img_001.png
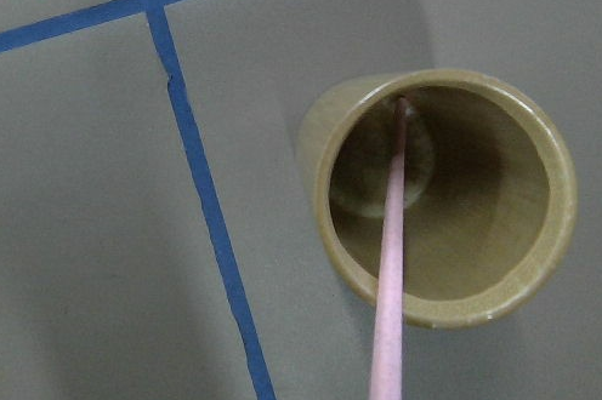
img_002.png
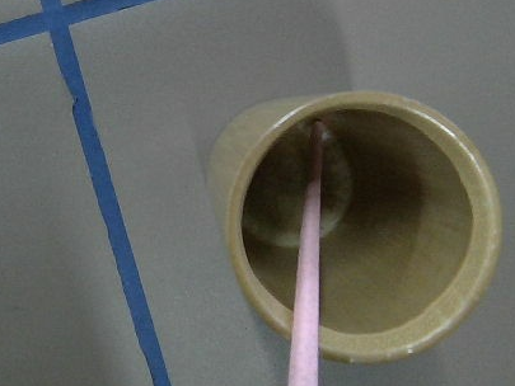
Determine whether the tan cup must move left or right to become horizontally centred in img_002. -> left
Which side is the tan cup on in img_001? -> right
